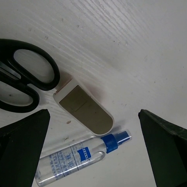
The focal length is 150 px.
Work out how far the spot at pixel column 139, row 161 is from the camera's viewpoint. [centimeters] A rough figure will do. Just the number.

30

Figure out whether the beige eraser-like block near column 85, row 110 or the spot at pixel column 113, row 88 is nearer the camera.

beige eraser-like block near column 85, row 110

Depth order question: does the spot at pixel column 51, row 88 come after the spot at pixel column 117, row 61 going away from the camera? (Y/N)

N

What distance separates the spot at pixel column 12, row 27 from the camera? [centimeters] A rough figure will do. Just the number.

12

How much distance separates the camera from the spot at pixel column 3, row 52? [centimeters] A rough figure will do. Just the number.

12

Camera distance of the spot at pixel column 138, row 78? [centimeters] A rough figure will do. Just the number.

19

